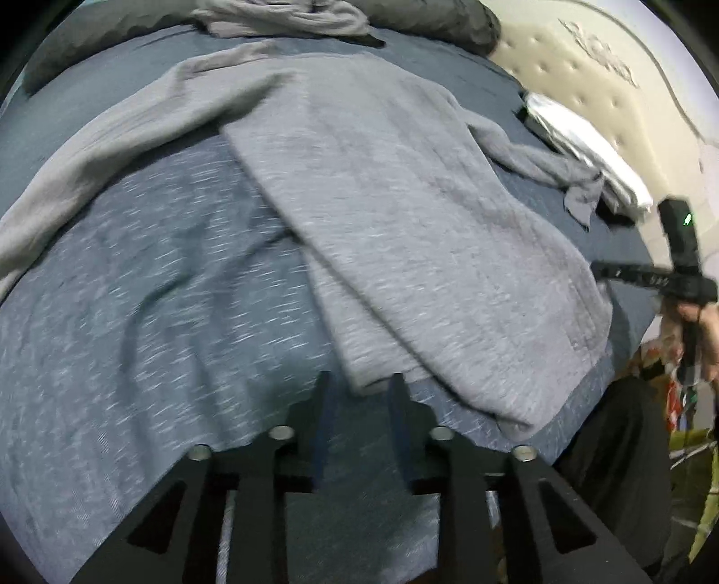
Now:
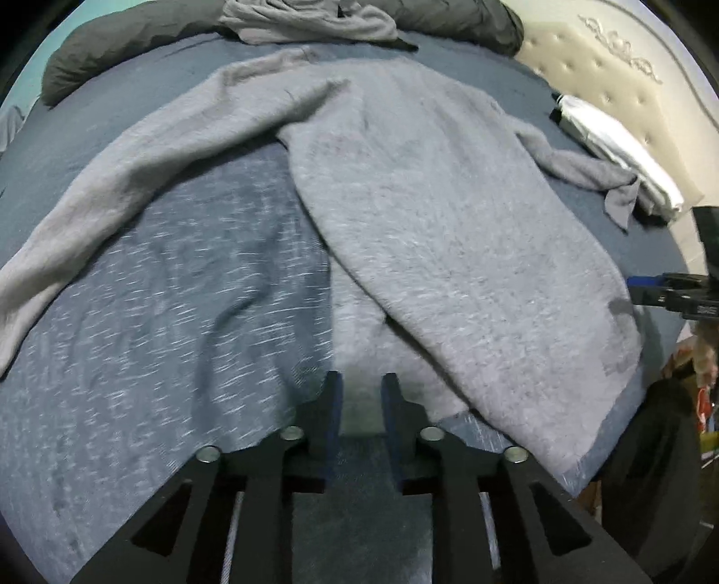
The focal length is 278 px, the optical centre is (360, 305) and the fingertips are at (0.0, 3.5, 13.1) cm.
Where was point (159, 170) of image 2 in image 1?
[109, 161]
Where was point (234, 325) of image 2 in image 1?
[156, 307]
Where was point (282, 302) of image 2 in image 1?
[200, 285]
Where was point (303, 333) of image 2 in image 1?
[218, 316]
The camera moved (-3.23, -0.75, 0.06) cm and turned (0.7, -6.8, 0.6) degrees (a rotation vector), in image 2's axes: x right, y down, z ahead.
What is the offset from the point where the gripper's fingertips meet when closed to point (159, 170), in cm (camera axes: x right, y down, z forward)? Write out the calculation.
Same point in image 1: (109, 161)
Lens distortion: too large to triangulate
Depth ≈ 16.4 cm
Right of the camera ≈ -16.8 cm
Down from the camera ≈ -11.3 cm
From the fingertips = (right, down, depth) - fingertips = (-16.8, -11.3, 16.4) - (0.0, 3.5, 13.1) = (-16.8, -14.8, 3.3) cm
Is that point where the fingertips would close? no
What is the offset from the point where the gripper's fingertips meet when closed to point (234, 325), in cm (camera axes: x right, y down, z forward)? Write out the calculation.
Same point in image 1: (156, 307)
Lens distortion: too large to triangulate
Depth ≈ 14.7 cm
Right of the camera ≈ -7.2 cm
Down from the camera ≈ 1.2 cm
From the fingertips = (right, down, depth) - fingertips = (-7.2, 1.2, 14.7) - (0.0, 3.5, 13.1) = (-7.2, -2.3, 1.6) cm
Is that point where the fingertips would close? no
